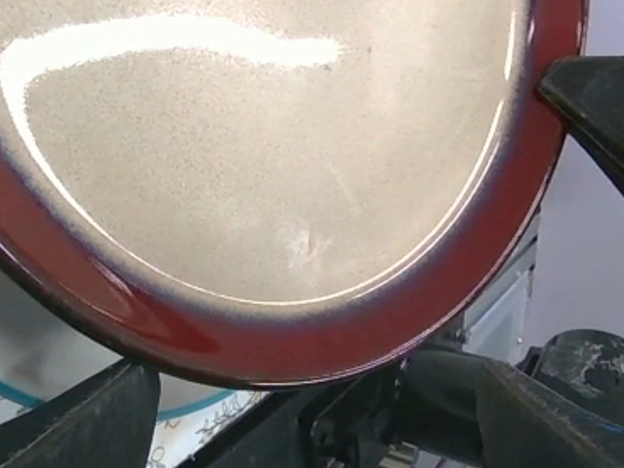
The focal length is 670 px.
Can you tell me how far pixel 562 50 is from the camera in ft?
0.717

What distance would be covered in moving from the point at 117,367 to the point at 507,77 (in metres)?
0.153

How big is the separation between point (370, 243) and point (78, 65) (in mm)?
91

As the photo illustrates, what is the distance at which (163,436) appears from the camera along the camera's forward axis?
226 mm

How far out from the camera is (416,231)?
7.88 inches

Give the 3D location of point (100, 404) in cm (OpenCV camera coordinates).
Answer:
(-3.6, 2.9, 11.1)

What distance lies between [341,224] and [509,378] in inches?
2.95

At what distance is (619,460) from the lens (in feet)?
0.278

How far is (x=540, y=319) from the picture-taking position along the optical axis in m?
0.642

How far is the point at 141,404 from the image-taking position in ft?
0.439

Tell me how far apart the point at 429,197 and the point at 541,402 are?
3.96 inches

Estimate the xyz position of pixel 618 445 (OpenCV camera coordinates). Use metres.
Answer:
(0.043, 0.030, 0.091)

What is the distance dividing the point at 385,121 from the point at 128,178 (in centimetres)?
8.2

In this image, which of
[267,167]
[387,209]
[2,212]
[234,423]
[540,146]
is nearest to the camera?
[2,212]

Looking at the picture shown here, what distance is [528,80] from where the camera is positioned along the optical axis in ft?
0.717

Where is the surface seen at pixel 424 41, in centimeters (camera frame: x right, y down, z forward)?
(3.3, -5.6, 20.1)

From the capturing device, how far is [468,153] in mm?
211

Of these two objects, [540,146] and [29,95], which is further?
[540,146]

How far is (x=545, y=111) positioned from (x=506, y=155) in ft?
0.066

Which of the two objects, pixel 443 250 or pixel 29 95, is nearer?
pixel 29 95

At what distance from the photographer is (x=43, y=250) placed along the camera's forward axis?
0.398 ft

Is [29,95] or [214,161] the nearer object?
[29,95]

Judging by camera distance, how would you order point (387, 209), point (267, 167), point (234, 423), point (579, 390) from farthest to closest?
1. point (579, 390)
2. point (234, 423)
3. point (387, 209)
4. point (267, 167)
